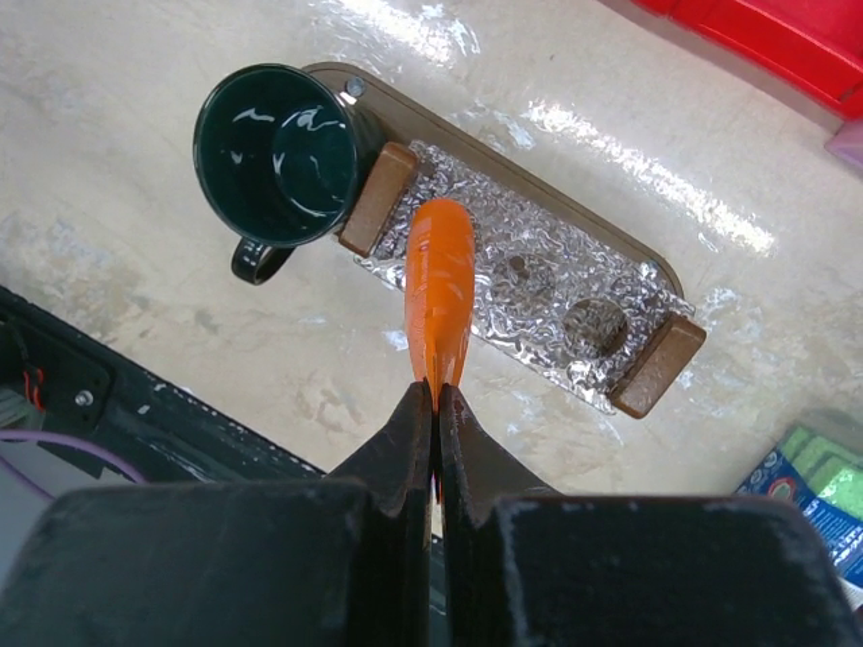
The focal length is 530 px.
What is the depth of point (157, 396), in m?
0.456
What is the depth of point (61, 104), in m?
0.394
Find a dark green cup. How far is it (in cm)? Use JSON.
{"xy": [286, 154], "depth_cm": 33.7}
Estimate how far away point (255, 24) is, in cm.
35.5
